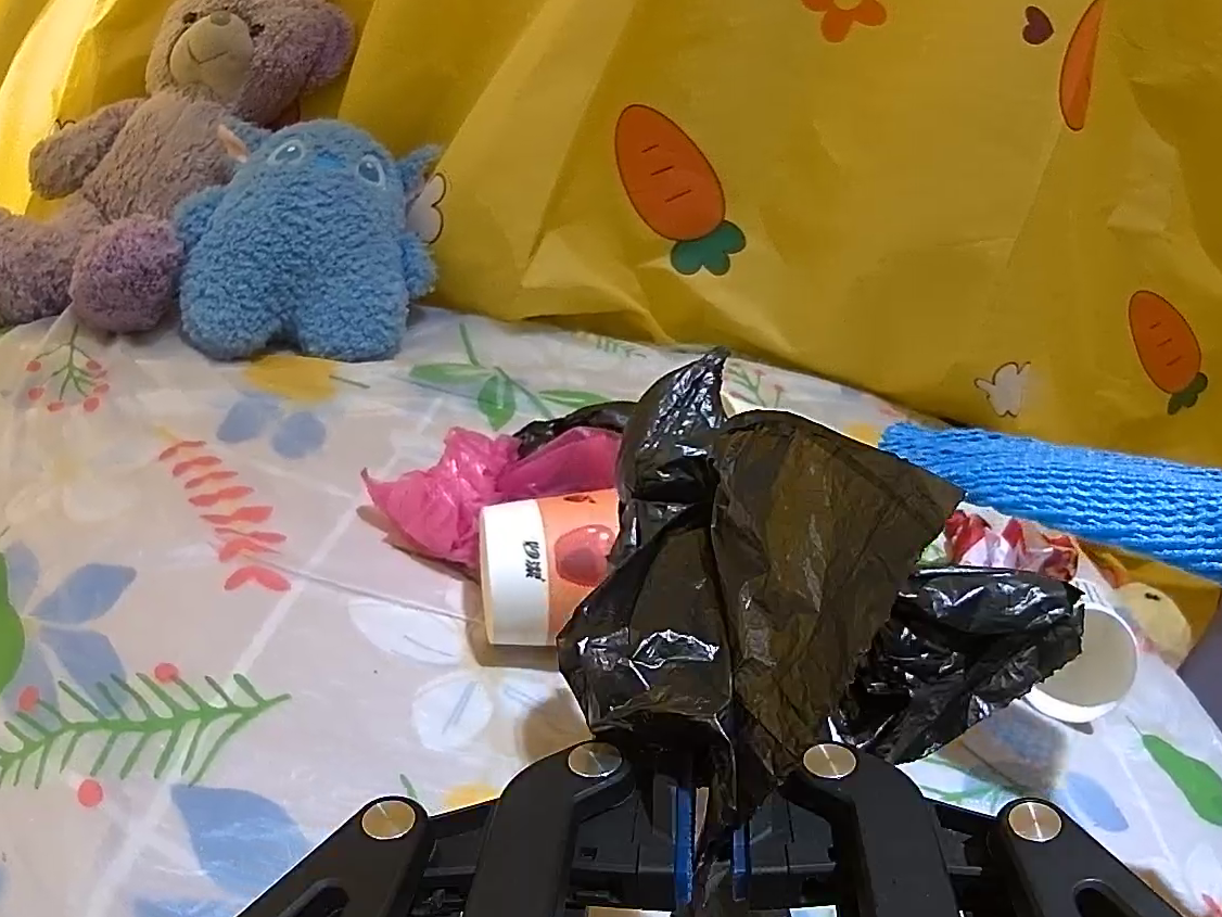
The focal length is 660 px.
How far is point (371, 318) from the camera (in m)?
0.387
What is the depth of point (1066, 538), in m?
0.338
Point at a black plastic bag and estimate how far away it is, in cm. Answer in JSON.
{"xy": [964, 645], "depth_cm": 12.5}
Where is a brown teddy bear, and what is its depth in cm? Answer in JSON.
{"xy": [252, 37], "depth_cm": 35.1}
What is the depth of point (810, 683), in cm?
7.8
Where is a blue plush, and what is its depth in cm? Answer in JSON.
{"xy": [300, 253], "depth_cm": 35.0}
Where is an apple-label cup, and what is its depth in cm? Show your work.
Pixel: (542, 551)
Edge pixels: (549, 498), (549, 644)
Apparent size = 644 - 498 = 146 px
True size ~ 5.3 cm
Distance from the camera = focal length * true size / apparent size = 660 * 5.3 / 146 = 24.0 cm
